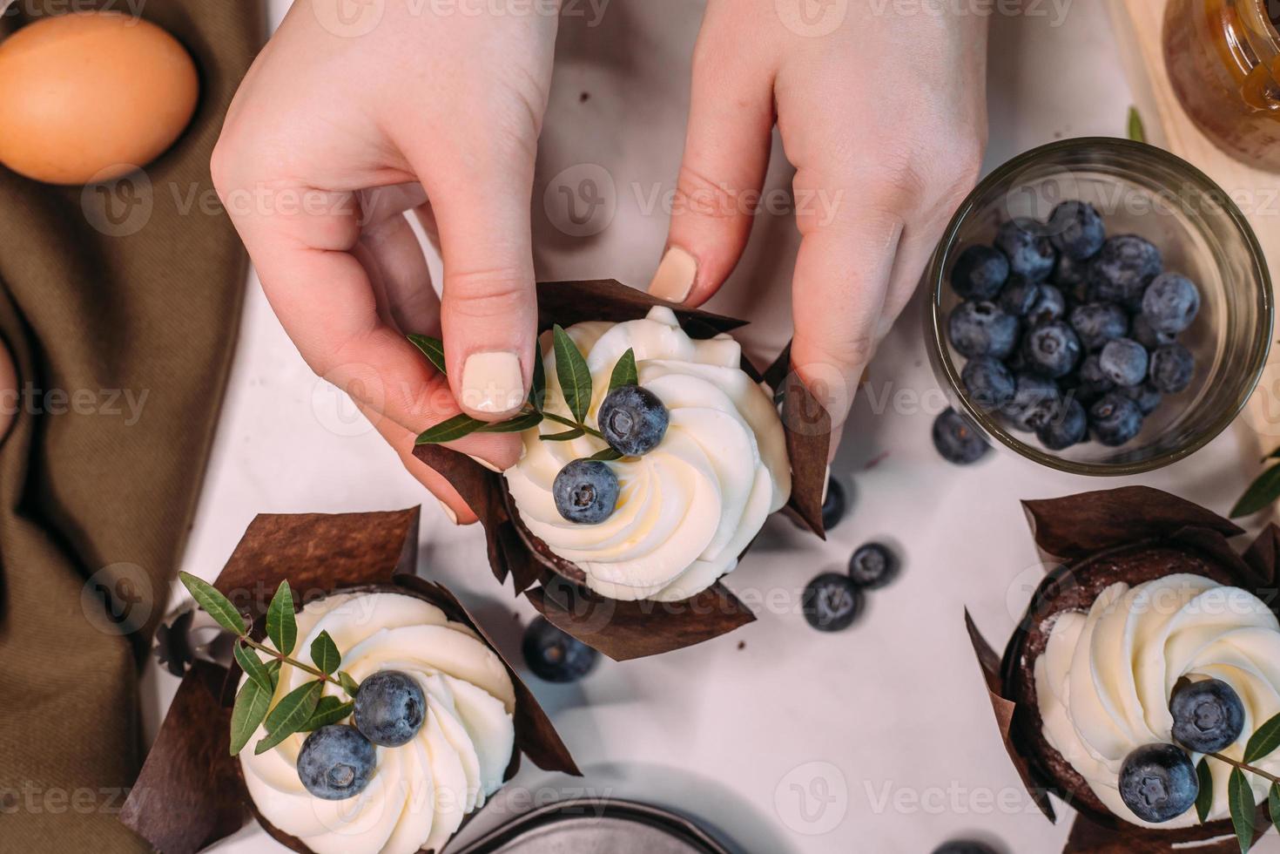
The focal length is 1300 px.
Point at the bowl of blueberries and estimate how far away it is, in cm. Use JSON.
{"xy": [1096, 310], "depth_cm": 34.5}
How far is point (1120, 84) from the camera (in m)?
0.38
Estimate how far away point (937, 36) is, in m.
0.32
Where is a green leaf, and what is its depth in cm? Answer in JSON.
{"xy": [572, 376], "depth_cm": 29.3}
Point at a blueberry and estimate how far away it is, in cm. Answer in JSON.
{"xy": [1159, 782], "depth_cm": 29.0}
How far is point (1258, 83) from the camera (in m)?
0.33
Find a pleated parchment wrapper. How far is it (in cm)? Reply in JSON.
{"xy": [563, 575], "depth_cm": 33.2}
